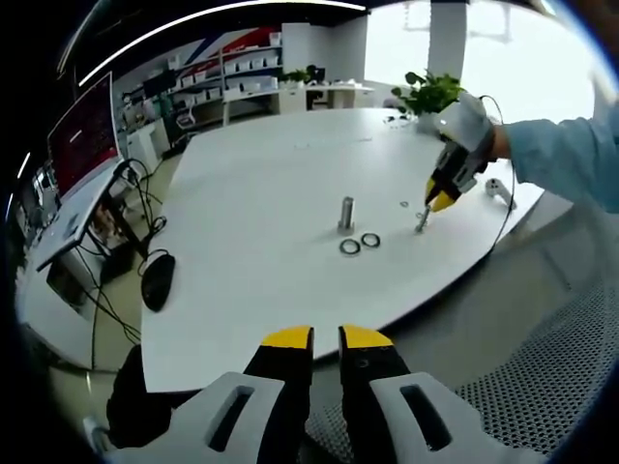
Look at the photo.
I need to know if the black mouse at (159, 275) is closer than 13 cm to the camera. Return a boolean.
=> False
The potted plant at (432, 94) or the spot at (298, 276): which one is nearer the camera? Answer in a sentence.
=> The spot at (298, 276) is closest.
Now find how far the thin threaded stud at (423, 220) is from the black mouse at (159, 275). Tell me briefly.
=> 49.2 cm
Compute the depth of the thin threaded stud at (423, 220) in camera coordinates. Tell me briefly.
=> About 35.0 cm from the camera.
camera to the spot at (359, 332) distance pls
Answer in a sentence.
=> The depth is 9.8 cm.
